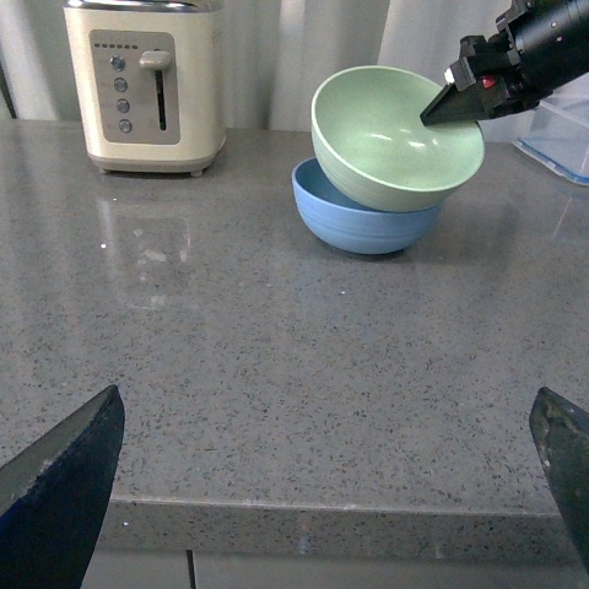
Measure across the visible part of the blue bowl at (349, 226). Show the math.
Actual size ≈ 11.0 cm
Opposite edges: (295, 192), (421, 236)
Apparent size = √((421 - 295)² + (236 - 192)²) = 133 px
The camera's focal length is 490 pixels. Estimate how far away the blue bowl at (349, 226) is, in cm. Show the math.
Distance = focal length × actual size / apparent size = 490 × 11.0 / 133 = 40.5 cm
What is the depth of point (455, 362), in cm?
31.2
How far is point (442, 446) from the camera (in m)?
0.25
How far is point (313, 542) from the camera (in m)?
0.23
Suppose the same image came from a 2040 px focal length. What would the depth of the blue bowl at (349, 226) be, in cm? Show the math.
Distance = focal length × actual size / apparent size = 2040 × 11.0 / 133 = 168.7 cm
